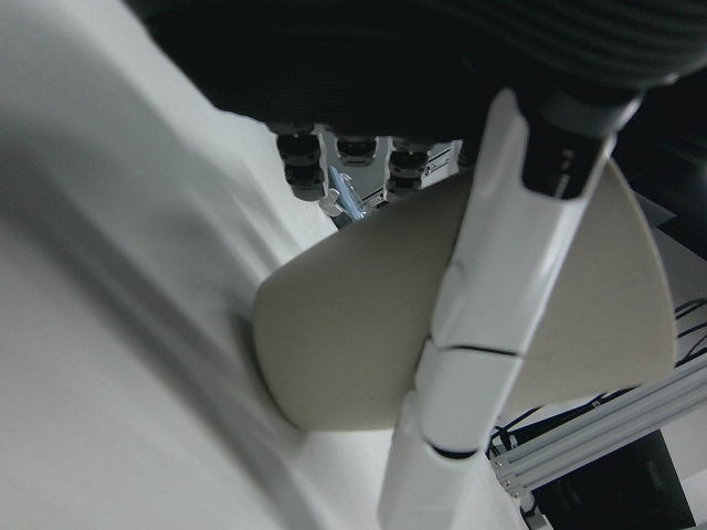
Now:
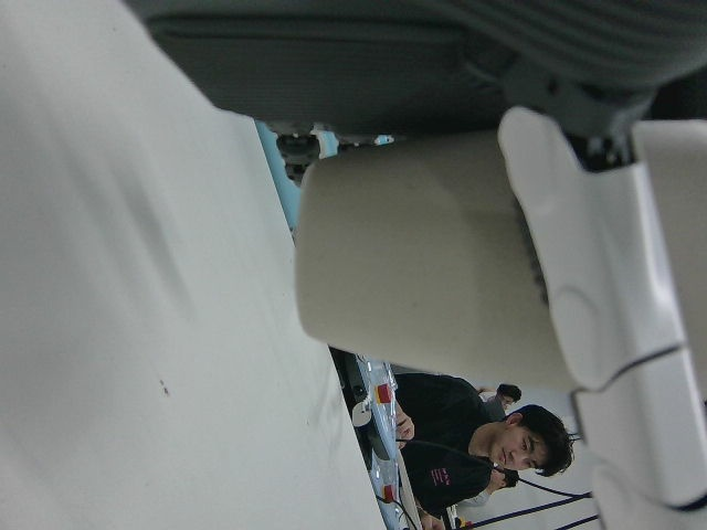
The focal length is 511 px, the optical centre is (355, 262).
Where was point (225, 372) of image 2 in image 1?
hidden
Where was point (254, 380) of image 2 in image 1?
hidden
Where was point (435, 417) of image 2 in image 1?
hidden
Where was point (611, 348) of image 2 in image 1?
moved
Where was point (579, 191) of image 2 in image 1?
moved
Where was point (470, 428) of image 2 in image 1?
hidden
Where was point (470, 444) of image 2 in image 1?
hidden
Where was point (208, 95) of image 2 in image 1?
on the gripper
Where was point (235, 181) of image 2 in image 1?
hidden
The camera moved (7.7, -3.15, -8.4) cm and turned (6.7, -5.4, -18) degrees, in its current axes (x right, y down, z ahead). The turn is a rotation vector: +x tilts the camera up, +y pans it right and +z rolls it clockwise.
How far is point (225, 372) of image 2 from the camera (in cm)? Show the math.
In image 1: hidden, so can't triangulate
Depth by eye ≈ 34.3 cm
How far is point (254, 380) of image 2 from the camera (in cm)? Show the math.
In image 1: hidden, so can't triangulate
Depth by eye ≈ 38.6 cm
